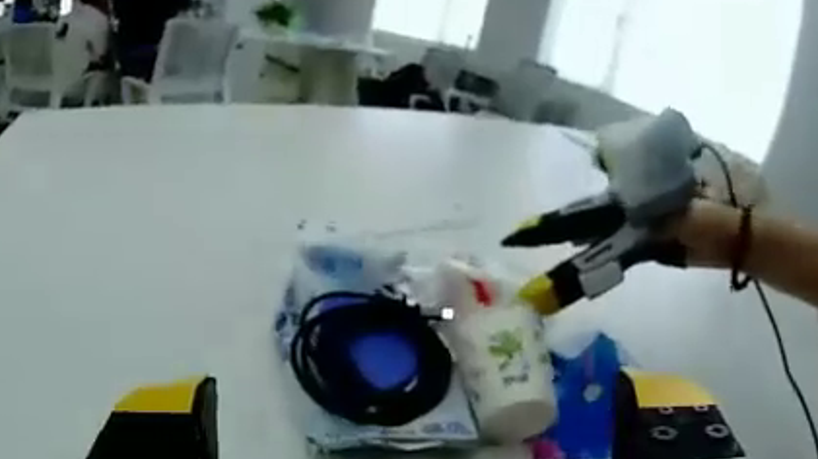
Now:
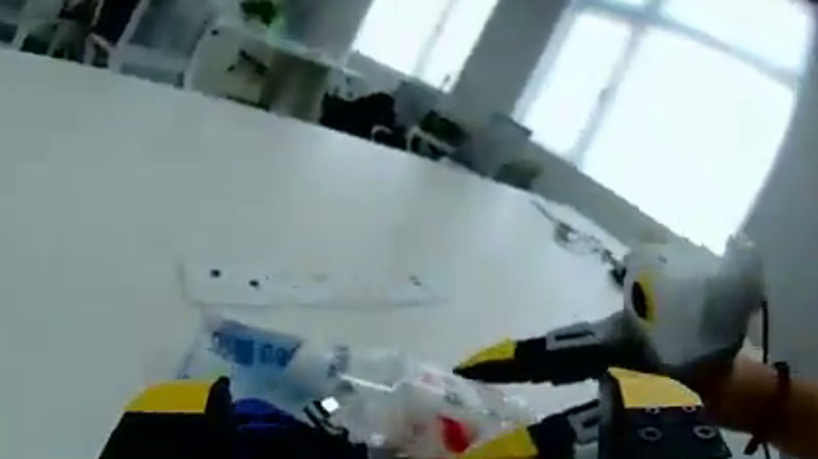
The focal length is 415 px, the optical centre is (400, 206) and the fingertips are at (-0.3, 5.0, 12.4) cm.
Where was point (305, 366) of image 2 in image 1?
[375, 266]
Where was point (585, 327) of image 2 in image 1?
[588, 199]
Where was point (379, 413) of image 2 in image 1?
[428, 286]
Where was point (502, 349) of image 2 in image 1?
[531, 221]
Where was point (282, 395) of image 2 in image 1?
[359, 285]
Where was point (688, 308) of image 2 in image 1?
[632, 159]
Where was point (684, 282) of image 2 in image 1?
[628, 140]
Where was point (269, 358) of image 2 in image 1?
[348, 266]
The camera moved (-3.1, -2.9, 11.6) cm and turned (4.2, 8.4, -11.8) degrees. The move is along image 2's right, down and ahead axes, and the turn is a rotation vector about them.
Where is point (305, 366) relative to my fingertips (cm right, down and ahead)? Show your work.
Same point in image 1: (375, 266)
Lens distortion: too large to triangulate
Depth ≈ 23.4 cm
Right of the camera ≈ -5.7 cm
Down from the camera ≈ 9.7 cm
From the fingertips = (right, down, depth) − fingertips = (-5.7, 9.7, 23.4) − (-0.3, 5.0, 12.4) = (-5.4, 4.7, 11.0) cm
Is that point where the fingertips would close? no
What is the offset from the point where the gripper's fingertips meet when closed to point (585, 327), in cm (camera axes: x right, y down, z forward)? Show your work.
Same point in image 1: (588, 199)
Lens distortion: too large to triangulate
Depth ≈ 25.8 cm
Right of the camera ≈ 12.8 cm
Down from the camera ≈ 8.4 cm
From the fingertips = (right, down, depth) − fingertips = (12.8, 8.4, 25.8) − (-0.3, 5.0, 12.4) = (13.1, 3.4, 13.4) cm
Is that point where the fingertips would close? no
